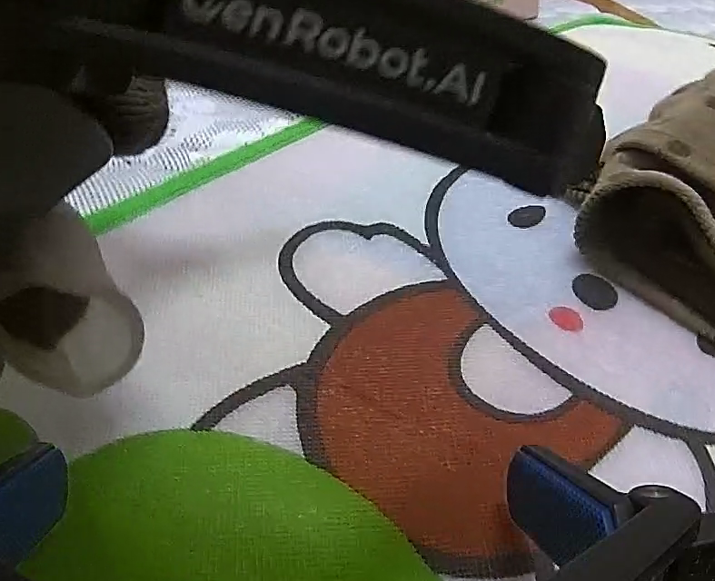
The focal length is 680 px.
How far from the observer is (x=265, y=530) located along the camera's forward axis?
0.475 feet

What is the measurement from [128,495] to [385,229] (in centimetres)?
13.5

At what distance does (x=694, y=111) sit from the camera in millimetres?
238

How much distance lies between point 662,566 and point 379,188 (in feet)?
0.68

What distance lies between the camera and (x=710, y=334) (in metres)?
0.20

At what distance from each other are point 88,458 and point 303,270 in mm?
96

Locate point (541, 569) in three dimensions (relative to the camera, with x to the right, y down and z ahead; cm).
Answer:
(4.3, 6.3, 14.1)

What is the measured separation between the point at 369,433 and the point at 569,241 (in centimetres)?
12.2

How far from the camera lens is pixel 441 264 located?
23.1cm

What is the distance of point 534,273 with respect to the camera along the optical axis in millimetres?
230

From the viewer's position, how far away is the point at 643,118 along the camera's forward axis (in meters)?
0.35

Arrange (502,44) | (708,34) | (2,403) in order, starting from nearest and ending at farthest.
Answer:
(502,44) < (2,403) < (708,34)

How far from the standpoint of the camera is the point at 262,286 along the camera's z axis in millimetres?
214

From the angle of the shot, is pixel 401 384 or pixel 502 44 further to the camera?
pixel 401 384

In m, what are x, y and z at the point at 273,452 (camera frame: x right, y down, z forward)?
(-0.020, 0.040, 0.163)

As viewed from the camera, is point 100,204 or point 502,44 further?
point 100,204

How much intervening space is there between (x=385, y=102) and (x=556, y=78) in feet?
0.06

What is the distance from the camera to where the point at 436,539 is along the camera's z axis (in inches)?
5.78

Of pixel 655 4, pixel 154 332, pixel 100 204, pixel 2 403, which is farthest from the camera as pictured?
pixel 655 4

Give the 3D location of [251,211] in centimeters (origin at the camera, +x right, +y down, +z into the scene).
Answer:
(-3.9, -2.9, 24.7)

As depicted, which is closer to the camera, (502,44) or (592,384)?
(502,44)

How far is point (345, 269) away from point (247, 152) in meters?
0.09

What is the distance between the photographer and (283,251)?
0.23 m
